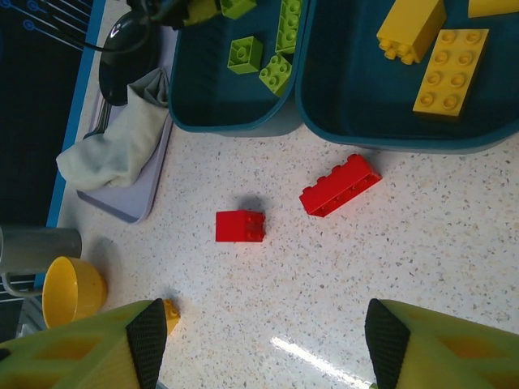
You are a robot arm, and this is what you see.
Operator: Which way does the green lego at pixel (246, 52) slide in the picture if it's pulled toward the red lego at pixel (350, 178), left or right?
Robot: Right
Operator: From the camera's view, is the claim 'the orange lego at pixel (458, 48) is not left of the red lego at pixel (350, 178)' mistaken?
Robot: No
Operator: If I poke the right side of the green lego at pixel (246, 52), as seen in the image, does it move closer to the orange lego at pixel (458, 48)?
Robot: No
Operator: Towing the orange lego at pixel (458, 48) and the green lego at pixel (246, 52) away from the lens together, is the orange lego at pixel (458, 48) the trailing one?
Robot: Yes
